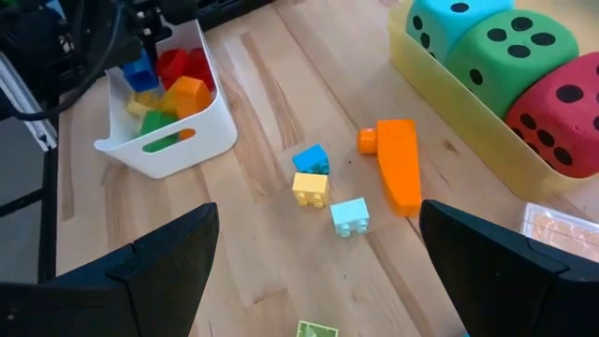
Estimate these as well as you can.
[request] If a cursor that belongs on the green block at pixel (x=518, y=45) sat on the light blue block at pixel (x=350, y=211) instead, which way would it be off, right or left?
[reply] Left
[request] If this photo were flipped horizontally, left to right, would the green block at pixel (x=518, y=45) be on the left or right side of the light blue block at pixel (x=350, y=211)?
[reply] Left
